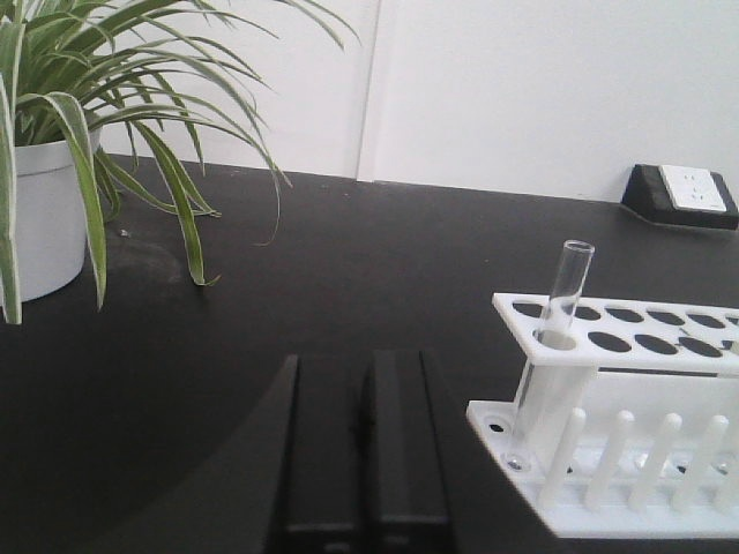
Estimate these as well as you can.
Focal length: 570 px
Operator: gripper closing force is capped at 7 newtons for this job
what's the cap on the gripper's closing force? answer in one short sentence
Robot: the closing force is capped at 7 newtons.
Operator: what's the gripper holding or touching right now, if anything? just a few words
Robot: nothing at the moment
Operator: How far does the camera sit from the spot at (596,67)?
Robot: ~0.857 meters
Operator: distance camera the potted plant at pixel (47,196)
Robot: ~0.422 meters
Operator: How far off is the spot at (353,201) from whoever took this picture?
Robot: ~0.781 meters
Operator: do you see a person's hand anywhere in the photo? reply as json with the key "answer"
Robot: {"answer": "no"}
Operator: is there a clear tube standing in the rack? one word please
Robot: yes
